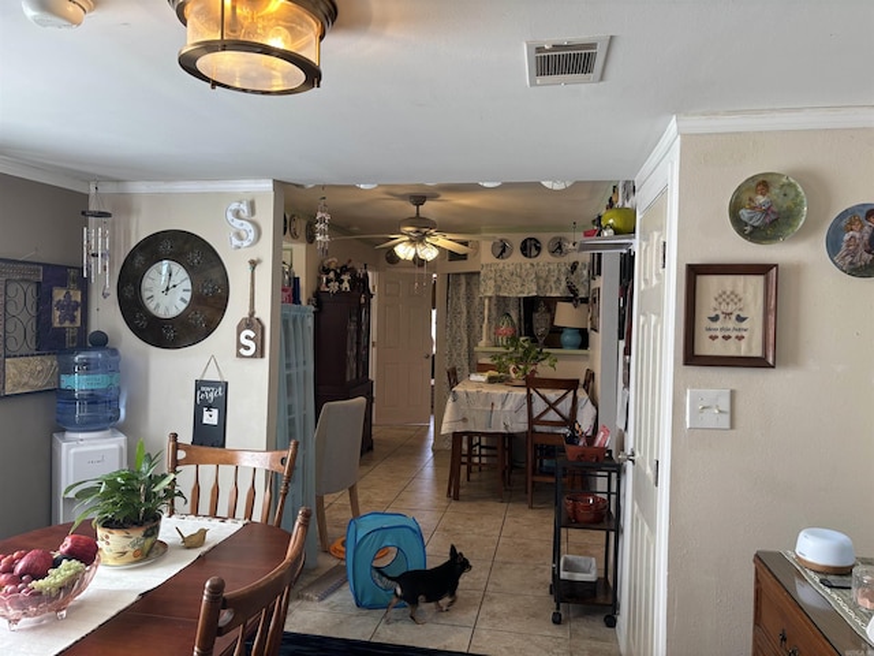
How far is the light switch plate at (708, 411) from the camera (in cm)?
199.3
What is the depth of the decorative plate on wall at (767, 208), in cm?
193.8
